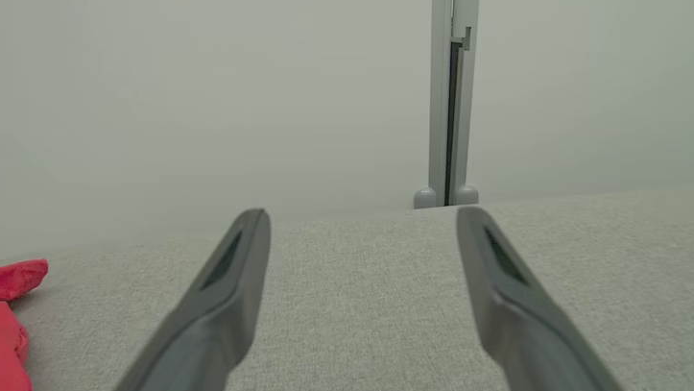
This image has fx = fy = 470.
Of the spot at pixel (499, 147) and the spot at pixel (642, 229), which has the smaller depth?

The spot at pixel (642, 229)

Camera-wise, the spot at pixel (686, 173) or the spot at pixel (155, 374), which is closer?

The spot at pixel (155, 374)

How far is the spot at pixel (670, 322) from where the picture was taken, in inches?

11.2 inches

